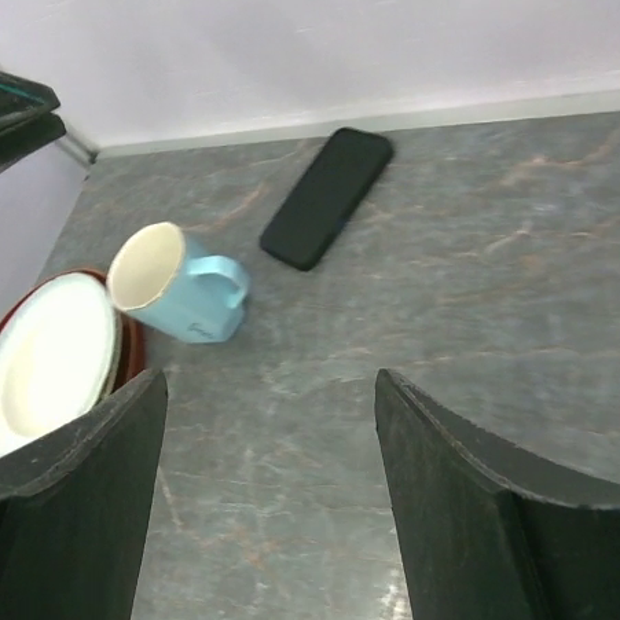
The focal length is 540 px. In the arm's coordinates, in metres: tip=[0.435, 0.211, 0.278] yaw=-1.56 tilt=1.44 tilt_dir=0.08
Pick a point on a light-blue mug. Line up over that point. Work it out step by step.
Light-blue mug: at (165, 282)
Spot straight below the gripper: (476, 526)
Offset right in the picture ≈ -0.205 m
Offset up in the picture ≈ 0.206 m
Picture right, in the arm's axes = (cos(yaw), sin(yaw)) = (cos(-1.56), sin(-1.56)) = (0.011, -1.000)
Picture up, in the arm's axes = (-sin(yaw), cos(yaw)) = (1.000, 0.011)
Move = offset right * picture right + offset up * picture up = -0.205 * (0.011, -1.000) + 0.206 * (1.000, 0.011) = (0.204, 0.207) m
New position = tip + move = (0.435, 0.211) + (0.204, 0.207) = (0.639, 0.418) m
Length of the move = sqrt(0.204^2 + 0.207^2) = 0.291 m
Lined up to begin with (within 0.02 m)? 0.291 >= 0.02, so no
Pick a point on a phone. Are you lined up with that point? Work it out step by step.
Phone: at (312, 216)
Spot straight below the gripper: (476, 526)
Offset right in the picture ≈ -0.092 m
Offset up in the picture ≈ 0.284 m
Picture right, in the arm's axes = (cos(yaw), sin(yaw)) = (cos(-1.56), sin(-1.56)) = (0.011, -1.000)
Picture up, in the arm's axes = (-sin(yaw), cos(yaw)) = (1.000, 0.011)
Move = offset right * picture right + offset up * picture up = -0.092 * (0.011, -1.000) + 0.284 * (1.000, 0.011) = (0.283, 0.095) m
New position = tip + move = (0.435, 0.211) + (0.283, 0.095) = (0.718, 0.306) m
Length of the move = sqrt(0.283^2 + 0.095^2) = 0.299 m
Lined up (within 0.02 m)? 0.299 >= 0.02, so no
